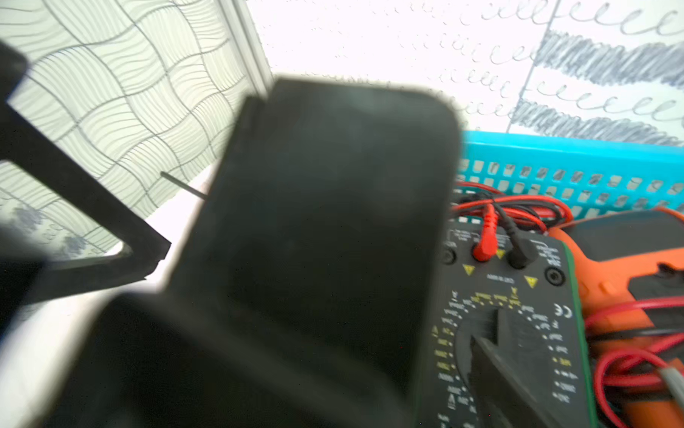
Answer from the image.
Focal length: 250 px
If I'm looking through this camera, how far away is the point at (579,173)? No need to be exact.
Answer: Approximately 0.18m.
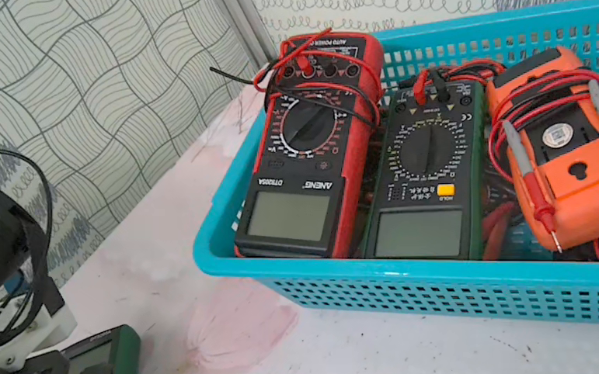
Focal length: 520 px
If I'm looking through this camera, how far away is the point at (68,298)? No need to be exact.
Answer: Approximately 0.62m.
